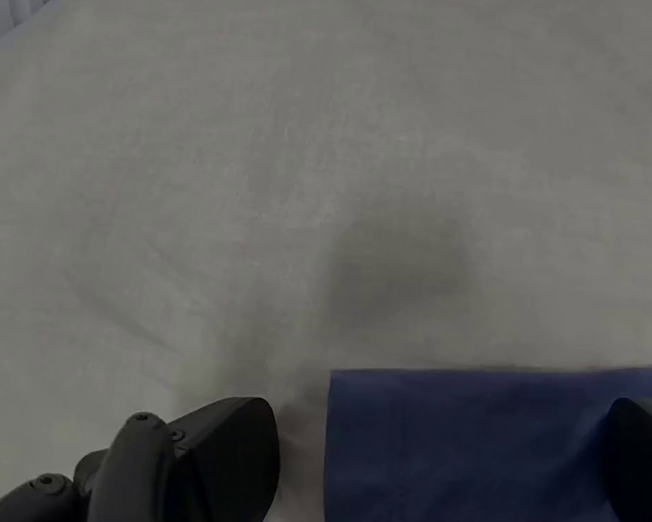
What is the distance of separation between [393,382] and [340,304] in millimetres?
29

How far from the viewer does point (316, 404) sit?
10.8 cm

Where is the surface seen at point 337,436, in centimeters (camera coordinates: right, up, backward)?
(0.1, -4.7, -10.2)

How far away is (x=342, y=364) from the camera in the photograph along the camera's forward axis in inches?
4.40

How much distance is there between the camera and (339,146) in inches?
6.10

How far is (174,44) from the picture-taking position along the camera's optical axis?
0.771 ft

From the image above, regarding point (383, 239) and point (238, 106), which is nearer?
point (383, 239)

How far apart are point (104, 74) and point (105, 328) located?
193 mm

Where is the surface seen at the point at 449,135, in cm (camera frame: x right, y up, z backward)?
(4.8, 5.0, -14.8)

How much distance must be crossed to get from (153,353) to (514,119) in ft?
0.540

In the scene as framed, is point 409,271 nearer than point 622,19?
Yes

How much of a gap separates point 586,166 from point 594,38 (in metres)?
0.121

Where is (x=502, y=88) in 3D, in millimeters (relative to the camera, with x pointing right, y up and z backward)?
(78, 80, -158)

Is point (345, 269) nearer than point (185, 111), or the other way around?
point (345, 269)

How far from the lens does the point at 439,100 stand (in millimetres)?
160

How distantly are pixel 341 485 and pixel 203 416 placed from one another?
39 millimetres

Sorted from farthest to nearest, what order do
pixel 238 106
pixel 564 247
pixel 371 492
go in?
pixel 238 106 > pixel 564 247 > pixel 371 492

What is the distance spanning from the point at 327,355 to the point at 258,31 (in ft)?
0.665

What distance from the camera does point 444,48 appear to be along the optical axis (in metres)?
0.181

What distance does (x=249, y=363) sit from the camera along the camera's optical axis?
0.118 metres

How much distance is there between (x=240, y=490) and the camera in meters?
0.087

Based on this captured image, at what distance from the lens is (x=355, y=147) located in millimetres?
153

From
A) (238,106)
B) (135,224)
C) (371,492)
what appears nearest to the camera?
(371,492)
